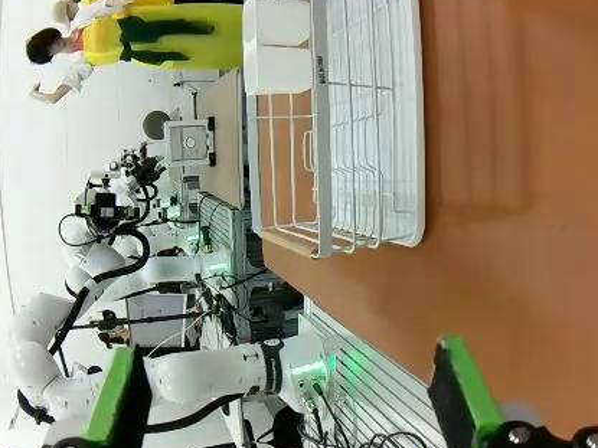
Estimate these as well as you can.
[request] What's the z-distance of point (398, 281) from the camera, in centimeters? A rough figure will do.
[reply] It's 73 cm away.
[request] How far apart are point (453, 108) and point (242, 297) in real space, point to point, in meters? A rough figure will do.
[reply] Straight line: 1.70 m.
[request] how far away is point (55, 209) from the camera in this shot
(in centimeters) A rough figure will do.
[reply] The depth is 397 cm.
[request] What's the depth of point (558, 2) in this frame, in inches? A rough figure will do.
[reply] Estimated at 16 in.
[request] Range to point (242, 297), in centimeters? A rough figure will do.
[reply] Its depth is about 216 cm.
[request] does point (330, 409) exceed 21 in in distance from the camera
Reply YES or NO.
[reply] YES
